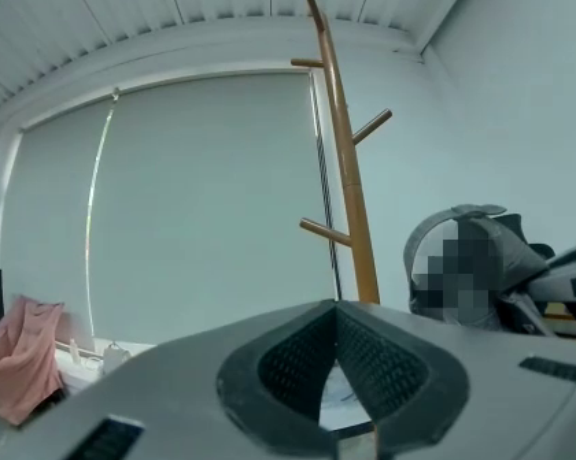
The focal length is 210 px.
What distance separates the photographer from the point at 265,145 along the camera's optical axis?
1.43 metres

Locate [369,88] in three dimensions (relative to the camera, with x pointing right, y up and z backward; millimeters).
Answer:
(582, 1065, -1244)

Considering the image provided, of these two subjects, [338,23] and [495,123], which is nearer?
[495,123]

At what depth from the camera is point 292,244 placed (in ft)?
4.52

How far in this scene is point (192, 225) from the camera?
1383mm

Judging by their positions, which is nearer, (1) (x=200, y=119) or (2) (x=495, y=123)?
(2) (x=495, y=123)

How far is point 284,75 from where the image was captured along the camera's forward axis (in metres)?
1.48

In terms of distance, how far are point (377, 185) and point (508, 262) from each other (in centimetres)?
114.2

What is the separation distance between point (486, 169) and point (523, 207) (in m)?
0.39

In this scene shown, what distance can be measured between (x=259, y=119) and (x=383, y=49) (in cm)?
129.8

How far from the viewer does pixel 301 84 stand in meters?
1.47

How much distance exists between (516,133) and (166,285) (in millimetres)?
2494

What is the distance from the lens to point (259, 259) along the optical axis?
4.499 feet

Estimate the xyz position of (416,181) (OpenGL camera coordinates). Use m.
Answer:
(0.837, 0.305, -1.166)

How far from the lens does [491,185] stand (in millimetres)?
993

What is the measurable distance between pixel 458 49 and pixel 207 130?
213.8 cm

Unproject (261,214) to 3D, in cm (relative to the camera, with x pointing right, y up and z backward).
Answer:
(-17.8, 10.2, -139.3)

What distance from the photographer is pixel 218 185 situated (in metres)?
1.41

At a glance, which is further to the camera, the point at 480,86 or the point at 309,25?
the point at 309,25

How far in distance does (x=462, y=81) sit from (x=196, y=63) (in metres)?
2.21

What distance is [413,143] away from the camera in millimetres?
1196
